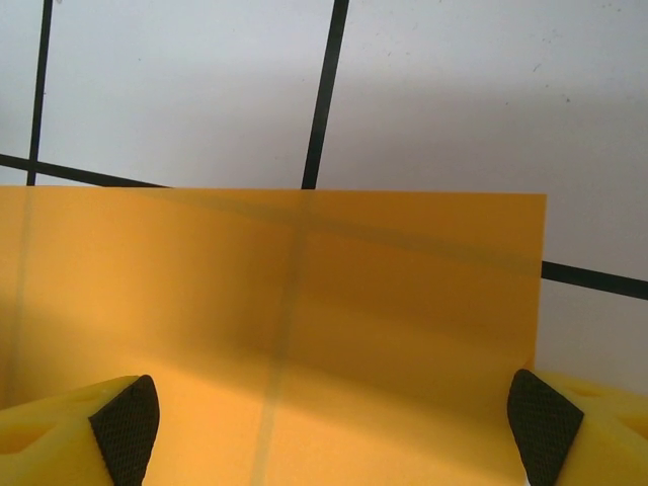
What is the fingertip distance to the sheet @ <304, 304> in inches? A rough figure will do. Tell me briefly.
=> Approximately 1 in.
